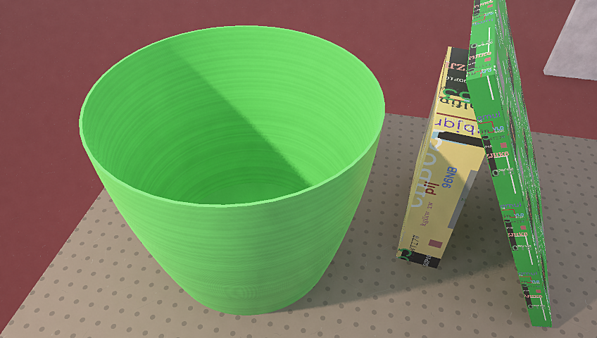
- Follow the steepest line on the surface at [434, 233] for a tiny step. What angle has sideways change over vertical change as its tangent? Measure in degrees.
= 0
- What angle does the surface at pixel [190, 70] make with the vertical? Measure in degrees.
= 5
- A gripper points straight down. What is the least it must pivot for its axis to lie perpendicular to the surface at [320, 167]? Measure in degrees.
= 78
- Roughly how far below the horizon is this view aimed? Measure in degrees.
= 45
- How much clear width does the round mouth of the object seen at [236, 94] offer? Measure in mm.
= 186
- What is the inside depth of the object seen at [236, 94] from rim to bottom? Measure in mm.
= 155
